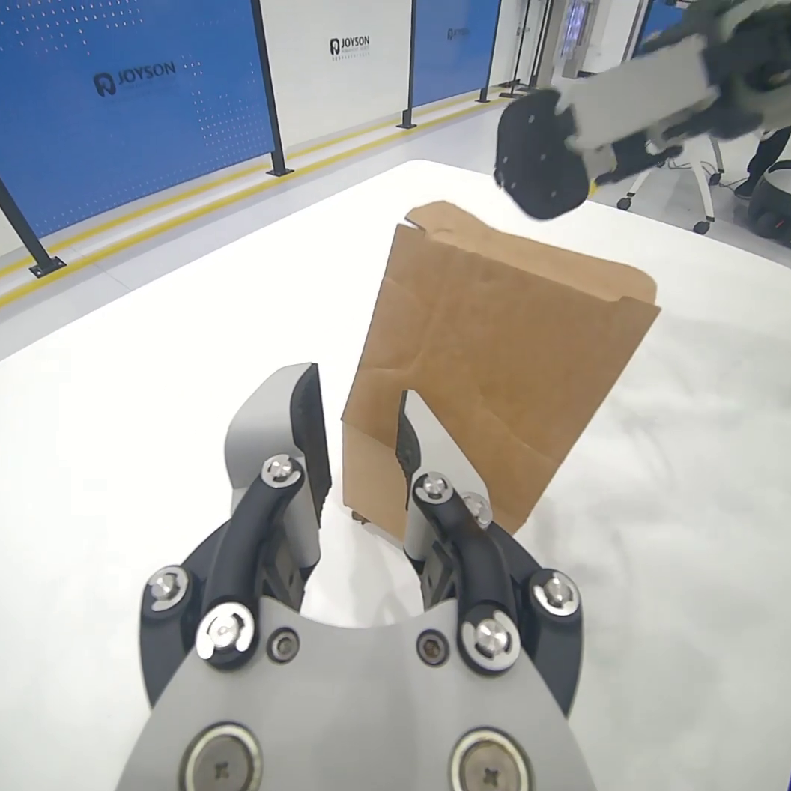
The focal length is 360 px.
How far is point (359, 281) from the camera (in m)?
0.387
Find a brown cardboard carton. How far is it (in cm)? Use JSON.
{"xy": [514, 336], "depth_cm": 11.8}
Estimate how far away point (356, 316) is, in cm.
34.8
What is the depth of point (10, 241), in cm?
155.5
